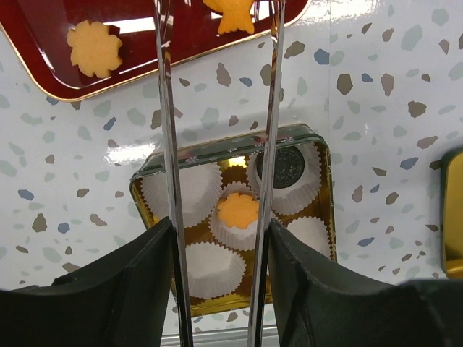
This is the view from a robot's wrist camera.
If I exchange the positions of the cookies and the dark cookie at pixel (282, 166), which way does the cookies travel in this photo, left or right?
right

Hauling the cookies over to the orange cookie at pixel (238, 210), which side of the cookies is the leading side, right or left?
right

If the gripper sweeps from the far left of the camera view to the far right, does it pass the dark cookie at pixel (282, 166) after or before passing its current position?
after

